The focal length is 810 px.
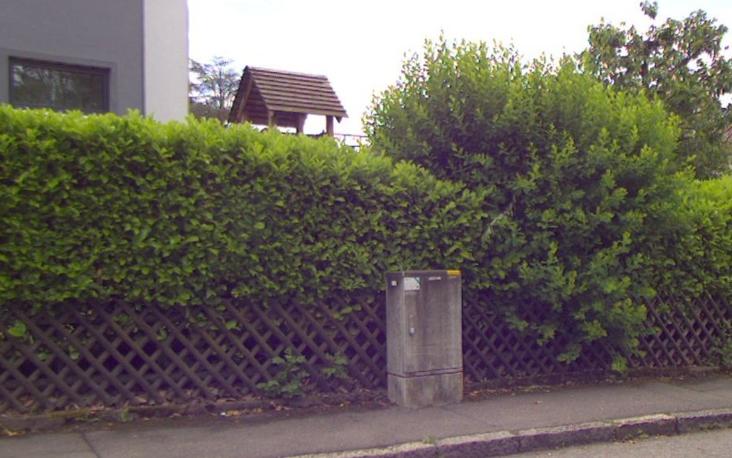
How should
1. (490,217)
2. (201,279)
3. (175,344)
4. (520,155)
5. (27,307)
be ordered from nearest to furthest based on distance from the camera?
1. (27,307)
2. (201,279)
3. (175,344)
4. (490,217)
5. (520,155)

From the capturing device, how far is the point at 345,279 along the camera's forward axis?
281 inches

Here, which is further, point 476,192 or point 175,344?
point 476,192

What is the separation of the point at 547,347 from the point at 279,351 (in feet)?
8.86

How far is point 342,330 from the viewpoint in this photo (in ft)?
23.4

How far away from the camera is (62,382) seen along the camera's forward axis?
20.2ft

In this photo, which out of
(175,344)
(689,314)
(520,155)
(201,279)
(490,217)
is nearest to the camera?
(201,279)

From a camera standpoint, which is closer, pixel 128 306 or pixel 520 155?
pixel 128 306

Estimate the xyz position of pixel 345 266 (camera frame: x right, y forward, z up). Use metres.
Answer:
(-0.18, 7.28, -0.33)

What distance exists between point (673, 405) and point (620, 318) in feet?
4.23

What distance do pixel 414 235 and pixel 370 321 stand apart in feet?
2.86

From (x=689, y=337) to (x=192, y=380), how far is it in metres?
5.65

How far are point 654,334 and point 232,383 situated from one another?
5.05 metres

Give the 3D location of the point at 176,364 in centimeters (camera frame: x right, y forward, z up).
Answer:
(-149, 643, -103)

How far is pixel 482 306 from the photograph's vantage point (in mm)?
7776

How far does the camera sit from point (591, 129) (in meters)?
7.65

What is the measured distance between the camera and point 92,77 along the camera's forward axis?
1632cm

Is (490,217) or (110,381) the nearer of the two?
(110,381)

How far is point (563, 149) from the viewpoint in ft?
26.0

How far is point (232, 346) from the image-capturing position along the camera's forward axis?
667cm

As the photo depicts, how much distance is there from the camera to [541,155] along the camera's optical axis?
8.09m

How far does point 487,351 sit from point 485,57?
280 cm

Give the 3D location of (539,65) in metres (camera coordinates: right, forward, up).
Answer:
(1.87, 8.61, 1.68)
